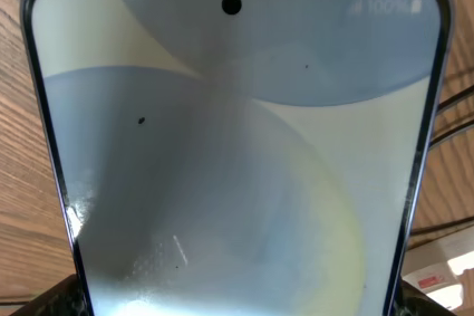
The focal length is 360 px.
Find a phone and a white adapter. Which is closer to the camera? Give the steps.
Phone: pixel (237, 85), depth ≈ 6.8 cm
White adapter: pixel (472, 247), depth ≈ 35.1 cm
Compare the depths: 6.8 < 35.1
Closer: phone
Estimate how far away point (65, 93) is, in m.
0.070
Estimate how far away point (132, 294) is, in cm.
8.8
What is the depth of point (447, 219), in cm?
33.9
